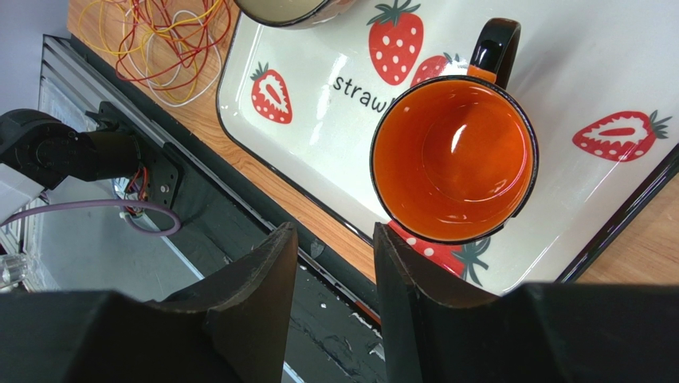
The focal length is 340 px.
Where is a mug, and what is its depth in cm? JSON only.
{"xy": [453, 152], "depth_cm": 25.6}
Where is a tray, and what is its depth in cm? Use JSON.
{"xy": [593, 81], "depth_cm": 21.1}
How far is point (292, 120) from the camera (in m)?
0.336
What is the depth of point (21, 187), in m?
0.361
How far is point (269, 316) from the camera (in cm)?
8.9
